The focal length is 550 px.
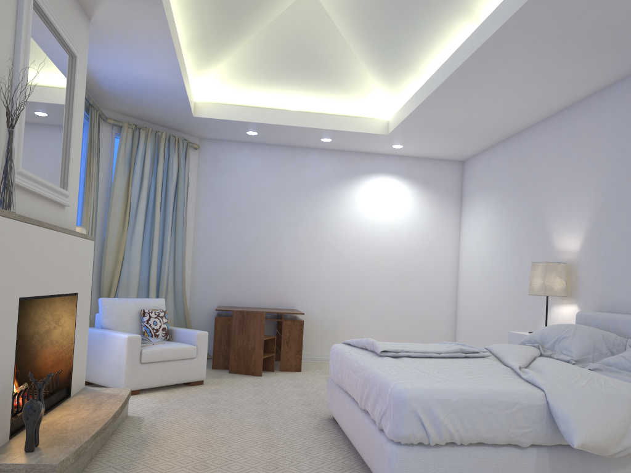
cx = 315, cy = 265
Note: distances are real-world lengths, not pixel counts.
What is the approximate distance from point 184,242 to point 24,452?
13.1 feet

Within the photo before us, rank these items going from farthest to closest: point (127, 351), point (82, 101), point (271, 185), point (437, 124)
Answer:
point (271, 185), point (437, 124), point (127, 351), point (82, 101)

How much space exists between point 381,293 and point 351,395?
3.58 m

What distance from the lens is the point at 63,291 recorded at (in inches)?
116

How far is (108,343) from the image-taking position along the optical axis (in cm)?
417

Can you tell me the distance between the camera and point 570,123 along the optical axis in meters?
4.52

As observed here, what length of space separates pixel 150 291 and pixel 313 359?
2.01 metres

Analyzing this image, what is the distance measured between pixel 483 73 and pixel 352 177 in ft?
8.71

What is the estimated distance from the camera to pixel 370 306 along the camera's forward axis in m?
6.47

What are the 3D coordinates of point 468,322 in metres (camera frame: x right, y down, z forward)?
(1.76, 0.65, 6.29)

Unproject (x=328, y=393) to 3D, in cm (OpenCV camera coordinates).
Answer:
(8, 86, 367)

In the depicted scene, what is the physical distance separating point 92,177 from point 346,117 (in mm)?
2544

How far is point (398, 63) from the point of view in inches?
190

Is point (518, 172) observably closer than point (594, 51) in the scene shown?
No

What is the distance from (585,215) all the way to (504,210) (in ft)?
4.40

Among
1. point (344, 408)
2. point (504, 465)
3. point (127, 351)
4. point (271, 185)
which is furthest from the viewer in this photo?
point (271, 185)

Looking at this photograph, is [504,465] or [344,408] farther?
[344,408]

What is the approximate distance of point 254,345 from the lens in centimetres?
521

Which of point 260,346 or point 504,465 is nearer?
point 504,465

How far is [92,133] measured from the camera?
479 cm

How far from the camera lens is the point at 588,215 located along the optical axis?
13.8 ft

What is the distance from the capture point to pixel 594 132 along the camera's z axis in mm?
4205

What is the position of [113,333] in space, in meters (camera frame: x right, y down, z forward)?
(-1.53, 0.51, 4.15)
